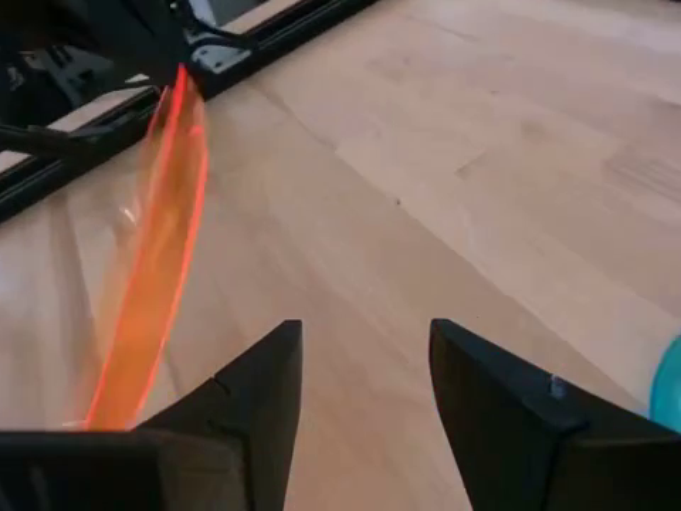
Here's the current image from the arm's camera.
From the camera's viewpoint, the farther of the point at (x=643, y=212) and the point at (x=353, y=488) is the point at (x=643, y=212).
Between the point at (x=500, y=77) and the point at (x=412, y=92), the distance is 7 cm.
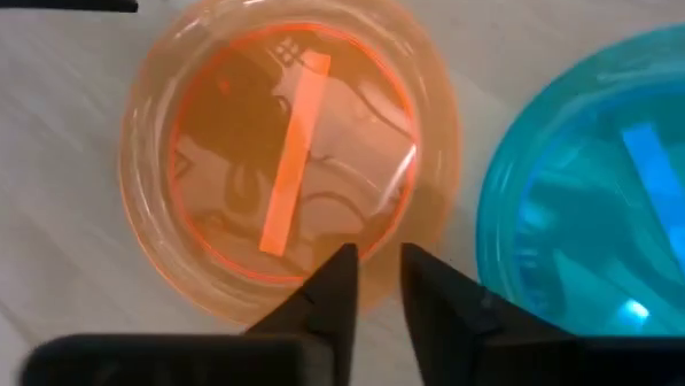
From the camera's viewpoint, the farther of the point at (x=472, y=359) and the point at (x=351, y=187) is the point at (x=351, y=187).
Between the point at (x=645, y=113) and the point at (x=297, y=217), the distance is 15 cm.
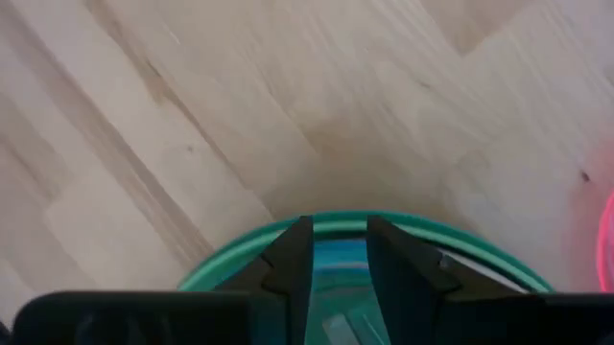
From the camera's viewpoint, the farther of the point at (x=149, y=168) and the point at (x=268, y=19) is the point at (x=149, y=168).
Between the point at (x=409, y=304) and the point at (x=149, y=168), the distance is 18 cm.
